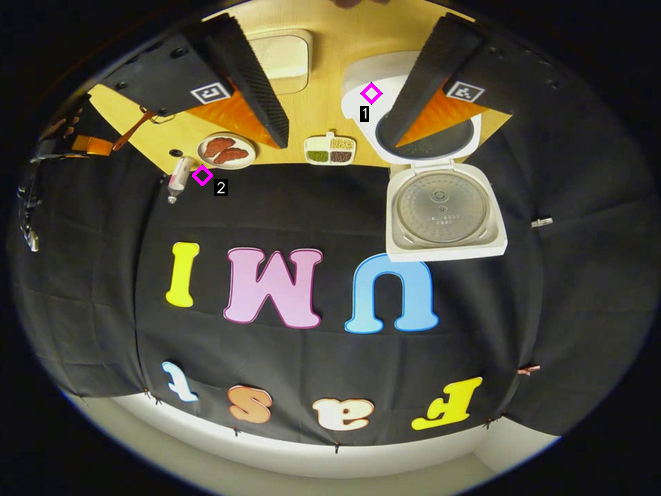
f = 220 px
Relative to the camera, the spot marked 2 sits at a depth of 816 millimeters.
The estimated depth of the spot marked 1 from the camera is 229 millimeters.
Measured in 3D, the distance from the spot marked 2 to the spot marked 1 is 870 millimeters.
